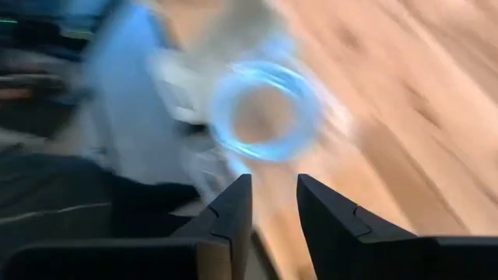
Counting only the direction the gripper points, the blue coil near column 264, row 113 is ahead of the jaw tips by 27.5 cm.
